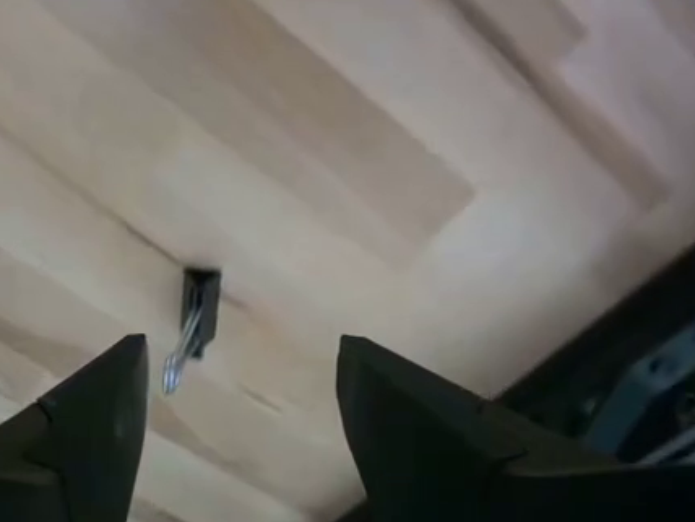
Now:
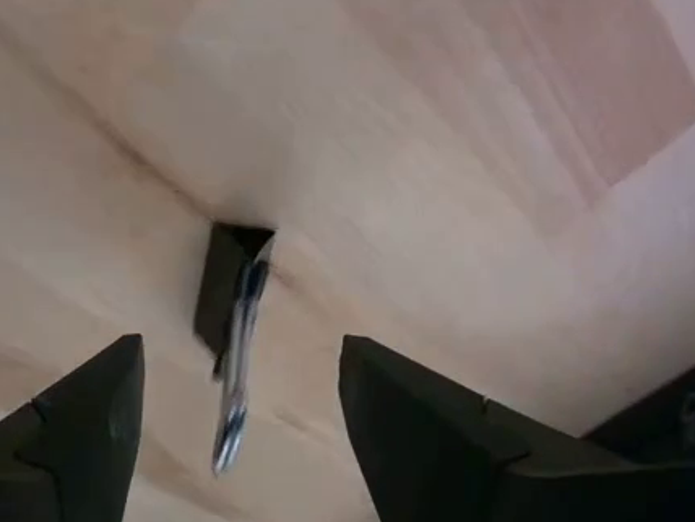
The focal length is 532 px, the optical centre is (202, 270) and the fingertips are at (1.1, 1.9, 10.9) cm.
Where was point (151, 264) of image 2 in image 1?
[152, 293]
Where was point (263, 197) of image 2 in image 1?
[212, 255]
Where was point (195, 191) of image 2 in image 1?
[172, 252]
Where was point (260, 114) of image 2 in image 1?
[203, 210]
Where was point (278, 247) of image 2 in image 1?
[225, 283]
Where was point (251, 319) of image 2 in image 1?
[207, 323]
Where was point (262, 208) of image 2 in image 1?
[212, 261]
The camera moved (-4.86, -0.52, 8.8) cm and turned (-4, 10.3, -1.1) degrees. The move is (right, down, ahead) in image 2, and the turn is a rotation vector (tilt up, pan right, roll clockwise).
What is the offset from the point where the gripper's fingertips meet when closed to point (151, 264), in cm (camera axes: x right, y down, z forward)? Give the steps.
Same point in image 1: (152, 293)
Lens distortion: small
Without the rotation = (152, 293) rotated by (4, -10.3, 1.1) degrees = (53, 254)
Shift in x = 53 - 151 = -98 px
Pixels from centre = 53 - 202 = -149 px
Depth = (focal length · move right - pixels from centre · move ahead) / shift = (532 · (-4.86) - (-149) · 8.8) / (-98) = (-2585.52 - (-1311.2)) / (-98) = -1274.32 / (-98) = 13.0 cm
Right of the camera = (x - centre x) · depth / focal length = (151 - 202) · 13.0 / 532 = -1.2 cm
Down from the camera = (y - centre y) · depth / focal length = (264 - 270) · 13.0 / 532 = -0.1 cm
From the fingertips = (right, down, depth) - fingertips = (-1.2, -0.1, 13.0) - (1.1, 1.9, 10.9) = (-2.3, -2.0, 2.1) cm
If I closed now, would that point be between the fingertips? no
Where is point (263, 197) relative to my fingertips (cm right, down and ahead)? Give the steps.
Same point in image 1: (212, 255)
Lens distortion: small
Without the rotation = (212, 255) rotated by (4, -10.3, 1.1) degrees = (116, 216)
Shift in x = 116 - 263 = -147 px
Pixels from centre = 116 - 202 = -86 px
Depth = (focal length · move right - pixels from centre · move ahead) / shift = (532 · (-4.86) - (-86) · 8.8) / (-147) = (-2585.52 - (-756.8)) / (-147) = -1828.72 / (-147) = 12.4 cm
Right of the camera = (x - centre x) · depth / focal length = (263 - 202) · 12.4 / 532 = 1.4 cm
Down from the camera = (y - centre y) · depth / focal length = (197 - 270) · 12.4 / 532 = -1.7 cm
From the fingertips = (right, down, depth) - fingertips = (1.4, -1.7, 12.4) - (1.1, 1.9, 10.9) = (0.3, -3.6, 1.5) cm
If I closed now, would that point be between the fingertips? no
